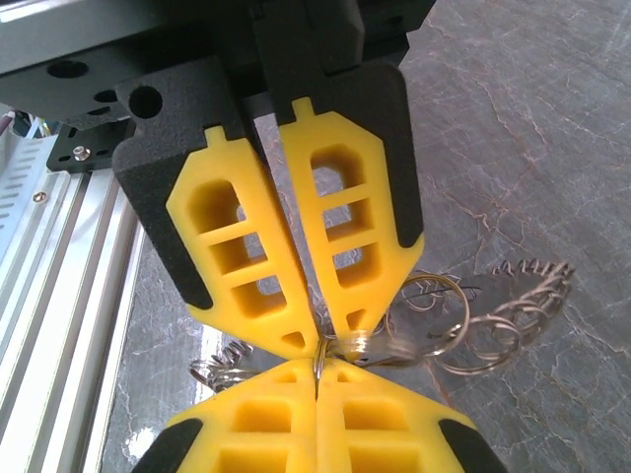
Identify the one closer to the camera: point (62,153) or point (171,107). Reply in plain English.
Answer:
Of the two, point (62,153) and point (171,107), the one nearest the camera is point (171,107).
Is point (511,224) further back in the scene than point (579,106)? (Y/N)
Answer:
N
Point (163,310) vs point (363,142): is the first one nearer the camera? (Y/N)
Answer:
N
